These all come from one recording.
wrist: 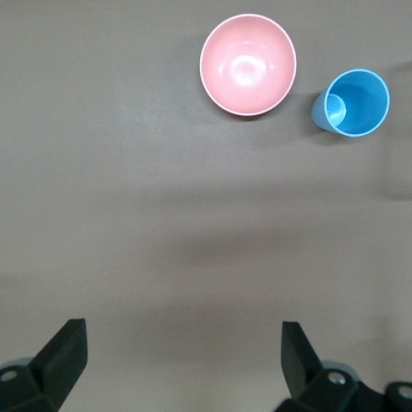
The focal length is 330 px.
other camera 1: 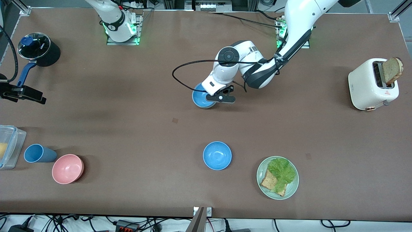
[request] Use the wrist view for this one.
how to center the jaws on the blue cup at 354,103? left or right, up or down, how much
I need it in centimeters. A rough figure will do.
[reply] 23 cm to the right and 17 cm up.
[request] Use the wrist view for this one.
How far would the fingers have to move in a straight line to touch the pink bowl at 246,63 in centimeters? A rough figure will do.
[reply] My estimate: 44 cm.
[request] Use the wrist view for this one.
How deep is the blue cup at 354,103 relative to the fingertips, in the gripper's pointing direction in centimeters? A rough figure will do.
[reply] That'd be 34 cm.
